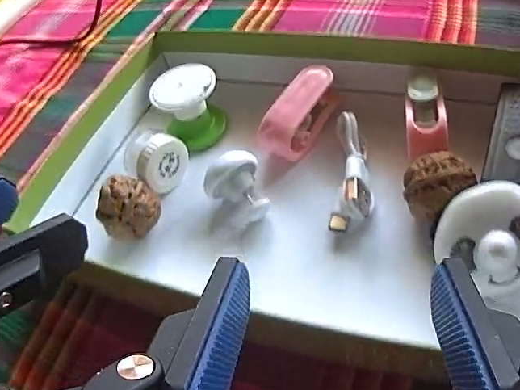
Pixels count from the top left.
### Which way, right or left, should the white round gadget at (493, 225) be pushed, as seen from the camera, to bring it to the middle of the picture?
left

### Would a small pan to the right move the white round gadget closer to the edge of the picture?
no

